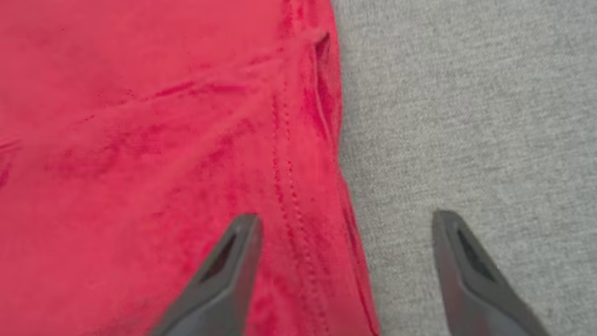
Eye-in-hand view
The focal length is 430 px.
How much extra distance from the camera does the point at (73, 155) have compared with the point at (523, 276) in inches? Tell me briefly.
Measured from the camera, the point at (73, 155) sits behind the point at (523, 276) by 1.6 in.
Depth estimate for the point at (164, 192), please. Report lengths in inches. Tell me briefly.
From the lens, the point at (164, 192) is about 5.5 in away.
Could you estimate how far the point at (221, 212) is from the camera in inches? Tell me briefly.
The point at (221, 212) has a depth from the camera of 5.2 in.
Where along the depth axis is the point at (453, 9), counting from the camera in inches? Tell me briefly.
The camera sees the point at (453, 9) at a depth of 6.0 in.
